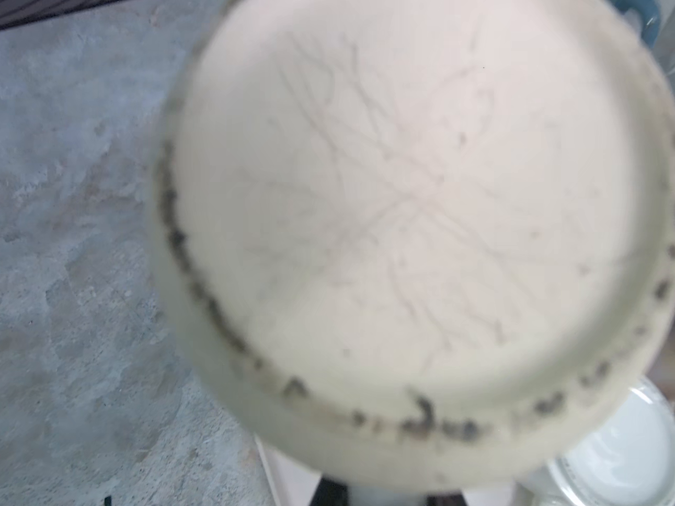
* **d(the spot at pixel <104, 3>, the spot at pixel <45, 230>) (mm):** 264
* **farther one between the spot at pixel <124, 422> and the spot at pixel <104, 3>:** spot at pixel <104, 3>
* **depth to the spot at pixel <635, 416> (mm):** 174
* **the spot at pixel <560, 215> distance to camera (mm):** 49
